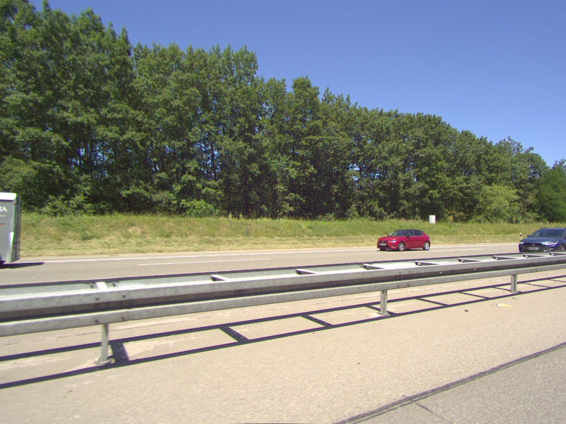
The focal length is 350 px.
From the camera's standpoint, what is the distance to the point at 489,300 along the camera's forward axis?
6.63 metres

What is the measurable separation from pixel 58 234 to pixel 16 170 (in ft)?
65.8

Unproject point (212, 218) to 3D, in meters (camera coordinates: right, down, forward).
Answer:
(-5.60, 0.46, 27.40)

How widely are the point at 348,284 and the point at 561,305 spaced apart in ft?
14.3

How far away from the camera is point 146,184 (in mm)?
33906

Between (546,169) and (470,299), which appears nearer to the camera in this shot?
(470,299)

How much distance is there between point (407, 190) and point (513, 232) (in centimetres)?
1858

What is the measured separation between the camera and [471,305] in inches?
240

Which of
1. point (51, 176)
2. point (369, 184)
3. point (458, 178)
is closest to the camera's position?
point (51, 176)

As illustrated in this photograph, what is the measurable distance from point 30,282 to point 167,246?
1356cm

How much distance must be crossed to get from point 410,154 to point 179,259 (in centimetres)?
5003

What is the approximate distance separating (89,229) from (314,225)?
702 inches

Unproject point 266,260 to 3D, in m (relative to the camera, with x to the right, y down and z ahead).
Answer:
(-0.69, 1.89, 14.13)

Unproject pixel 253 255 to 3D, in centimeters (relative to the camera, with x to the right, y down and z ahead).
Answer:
(-144, 203, 1683)

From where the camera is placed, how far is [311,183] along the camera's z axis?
46624 millimetres

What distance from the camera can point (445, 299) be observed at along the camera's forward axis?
261 inches

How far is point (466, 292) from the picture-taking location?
282 inches

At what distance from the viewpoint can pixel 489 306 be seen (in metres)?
5.99

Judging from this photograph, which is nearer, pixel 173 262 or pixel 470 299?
pixel 470 299

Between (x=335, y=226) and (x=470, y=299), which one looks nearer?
(x=470, y=299)

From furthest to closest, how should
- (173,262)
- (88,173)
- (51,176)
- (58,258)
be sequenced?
(88,173) → (51,176) → (58,258) → (173,262)

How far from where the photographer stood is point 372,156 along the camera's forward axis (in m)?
50.1

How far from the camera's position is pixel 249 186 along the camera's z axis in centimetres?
4214
